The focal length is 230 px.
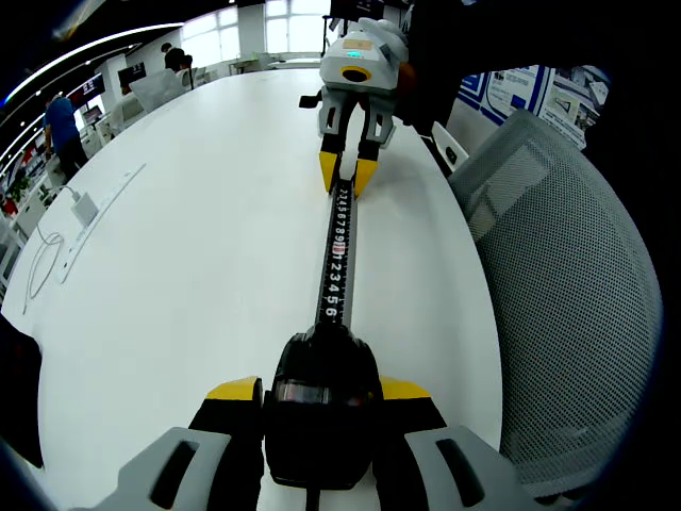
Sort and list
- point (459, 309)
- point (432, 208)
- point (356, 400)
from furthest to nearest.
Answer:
point (432, 208) → point (459, 309) → point (356, 400)

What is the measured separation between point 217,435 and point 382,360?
0.441ft

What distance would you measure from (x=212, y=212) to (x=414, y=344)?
0.256 m

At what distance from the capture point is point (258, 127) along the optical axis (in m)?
0.389

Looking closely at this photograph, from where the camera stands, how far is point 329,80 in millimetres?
174

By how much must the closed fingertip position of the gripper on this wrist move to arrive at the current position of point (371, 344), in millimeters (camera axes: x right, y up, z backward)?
(31, 0, -53)

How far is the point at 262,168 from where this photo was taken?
292 millimetres

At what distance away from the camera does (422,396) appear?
80 millimetres

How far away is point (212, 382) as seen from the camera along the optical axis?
0.143 meters

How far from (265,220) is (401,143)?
0.311m

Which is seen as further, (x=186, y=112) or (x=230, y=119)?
(x=186, y=112)

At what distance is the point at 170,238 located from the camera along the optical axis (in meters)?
0.217

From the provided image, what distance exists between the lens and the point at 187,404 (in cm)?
13.0

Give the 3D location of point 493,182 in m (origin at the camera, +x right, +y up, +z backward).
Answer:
(0.254, 0.133, -0.260)

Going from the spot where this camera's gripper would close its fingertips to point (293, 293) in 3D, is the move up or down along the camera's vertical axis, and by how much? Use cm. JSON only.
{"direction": "up", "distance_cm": 3.8}

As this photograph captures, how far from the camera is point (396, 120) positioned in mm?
450

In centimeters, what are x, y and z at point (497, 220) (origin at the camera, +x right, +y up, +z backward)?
(23.2, 6.6, -24.0)

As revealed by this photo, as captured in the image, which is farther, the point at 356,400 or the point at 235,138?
the point at 235,138

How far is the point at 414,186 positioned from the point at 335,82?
0.175 metres

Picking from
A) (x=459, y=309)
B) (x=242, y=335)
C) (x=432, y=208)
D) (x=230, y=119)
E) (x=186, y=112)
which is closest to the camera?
(x=242, y=335)

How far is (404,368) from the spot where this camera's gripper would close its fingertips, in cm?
7.3

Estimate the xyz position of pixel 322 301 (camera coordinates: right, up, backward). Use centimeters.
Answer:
(-0.4, -2.6, -18.3)

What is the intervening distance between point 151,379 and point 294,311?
0.147 meters

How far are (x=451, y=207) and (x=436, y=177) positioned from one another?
0.073 metres

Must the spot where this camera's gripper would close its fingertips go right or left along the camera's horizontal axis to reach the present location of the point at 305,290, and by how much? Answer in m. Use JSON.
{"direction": "left", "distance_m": 0.022}

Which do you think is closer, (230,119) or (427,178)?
(427,178)

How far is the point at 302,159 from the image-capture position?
1.014ft
